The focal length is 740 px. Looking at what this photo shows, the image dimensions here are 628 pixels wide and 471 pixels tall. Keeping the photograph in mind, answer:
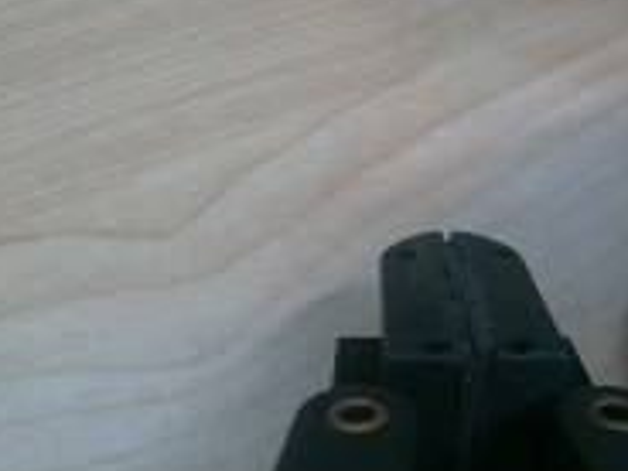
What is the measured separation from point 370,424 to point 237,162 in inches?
3.10

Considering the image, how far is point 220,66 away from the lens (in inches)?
6.00

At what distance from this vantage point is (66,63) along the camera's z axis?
15.5cm

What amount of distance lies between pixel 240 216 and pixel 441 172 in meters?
0.037

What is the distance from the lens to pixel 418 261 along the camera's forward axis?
0.097 m

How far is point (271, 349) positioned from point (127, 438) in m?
0.026

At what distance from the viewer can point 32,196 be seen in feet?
0.455

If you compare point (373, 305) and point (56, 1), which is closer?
point (373, 305)

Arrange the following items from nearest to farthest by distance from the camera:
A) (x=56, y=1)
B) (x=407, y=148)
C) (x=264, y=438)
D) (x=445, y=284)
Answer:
(x=445, y=284) → (x=264, y=438) → (x=407, y=148) → (x=56, y=1)

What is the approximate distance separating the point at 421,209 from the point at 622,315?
0.039 meters

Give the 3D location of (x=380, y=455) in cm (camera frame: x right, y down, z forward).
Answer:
(0.6, 2.0, 6.6)

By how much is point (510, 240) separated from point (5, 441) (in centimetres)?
8.8

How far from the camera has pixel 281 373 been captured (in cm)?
11.8

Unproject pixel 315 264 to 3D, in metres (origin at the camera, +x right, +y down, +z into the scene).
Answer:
(0.001, 0.005, 0.128)

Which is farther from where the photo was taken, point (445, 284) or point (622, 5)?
point (622, 5)

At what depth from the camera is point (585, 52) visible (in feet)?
0.489

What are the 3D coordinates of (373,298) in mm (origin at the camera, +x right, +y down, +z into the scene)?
(10, 11, 124)

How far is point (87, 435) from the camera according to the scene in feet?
0.377

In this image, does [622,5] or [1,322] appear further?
[622,5]

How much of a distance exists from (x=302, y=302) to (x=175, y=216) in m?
0.029

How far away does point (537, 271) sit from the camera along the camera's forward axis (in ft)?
0.408

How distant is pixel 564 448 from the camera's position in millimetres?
67

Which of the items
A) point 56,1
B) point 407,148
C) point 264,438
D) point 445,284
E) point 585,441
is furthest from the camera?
point 56,1
